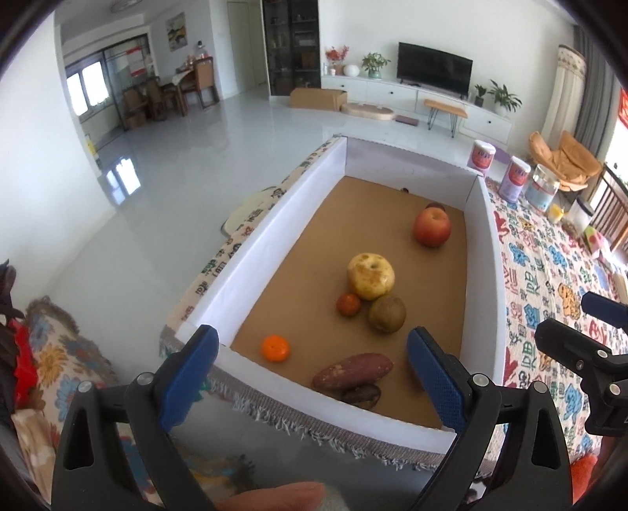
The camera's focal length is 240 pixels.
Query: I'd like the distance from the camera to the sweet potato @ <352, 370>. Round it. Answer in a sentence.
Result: Seen from the camera, the sweet potato @ <352, 370> lies at a depth of 9 in.
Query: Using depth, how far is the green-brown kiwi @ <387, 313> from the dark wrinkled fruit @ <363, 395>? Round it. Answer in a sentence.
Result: The green-brown kiwi @ <387, 313> and the dark wrinkled fruit @ <363, 395> are 4 in apart.
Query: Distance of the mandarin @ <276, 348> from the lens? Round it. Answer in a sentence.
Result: The camera is separated from the mandarin @ <276, 348> by 10 in.
